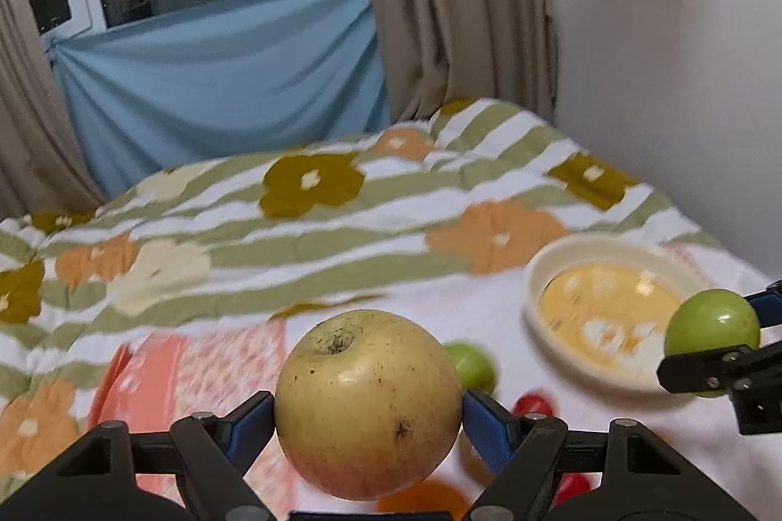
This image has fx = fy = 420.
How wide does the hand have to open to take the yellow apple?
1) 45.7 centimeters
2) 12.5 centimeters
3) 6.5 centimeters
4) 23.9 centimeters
3
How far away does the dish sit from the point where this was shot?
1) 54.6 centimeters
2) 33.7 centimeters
2
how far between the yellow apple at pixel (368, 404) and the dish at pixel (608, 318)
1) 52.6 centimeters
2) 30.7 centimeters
2
